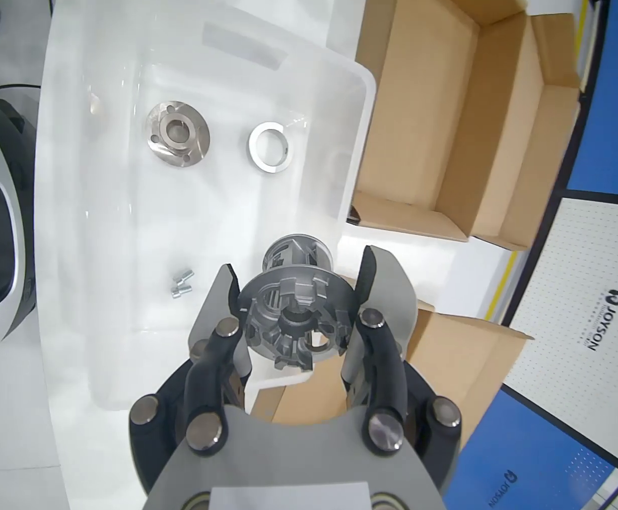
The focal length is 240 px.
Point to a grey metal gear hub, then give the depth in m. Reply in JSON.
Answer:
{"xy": [292, 316], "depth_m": 0.111}

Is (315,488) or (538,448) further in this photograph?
(538,448)

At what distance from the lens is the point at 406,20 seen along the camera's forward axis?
0.29m

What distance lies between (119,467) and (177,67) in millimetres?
499

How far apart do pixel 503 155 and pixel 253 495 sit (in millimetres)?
547

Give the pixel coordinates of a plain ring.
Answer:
[270,146]

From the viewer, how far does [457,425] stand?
65mm

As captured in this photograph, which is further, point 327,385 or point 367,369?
point 327,385

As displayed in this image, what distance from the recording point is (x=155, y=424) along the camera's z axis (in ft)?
0.21

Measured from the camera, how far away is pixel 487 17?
0.31 metres

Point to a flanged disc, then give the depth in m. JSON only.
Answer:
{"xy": [178, 134], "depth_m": 0.227}

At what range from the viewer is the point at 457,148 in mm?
355

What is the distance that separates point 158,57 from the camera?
0.20 m

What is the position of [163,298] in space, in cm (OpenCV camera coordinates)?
(-16.8, 5.3, 27.0)

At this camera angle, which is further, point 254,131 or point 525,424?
point 525,424

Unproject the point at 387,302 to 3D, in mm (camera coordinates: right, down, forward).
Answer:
(30, 20, 96)

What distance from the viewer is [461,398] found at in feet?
1.47

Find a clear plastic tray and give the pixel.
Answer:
(362, 94)

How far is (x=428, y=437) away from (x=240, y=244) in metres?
0.26

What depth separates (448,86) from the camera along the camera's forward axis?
13.50 inches

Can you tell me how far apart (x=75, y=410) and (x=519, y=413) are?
88.10 inches
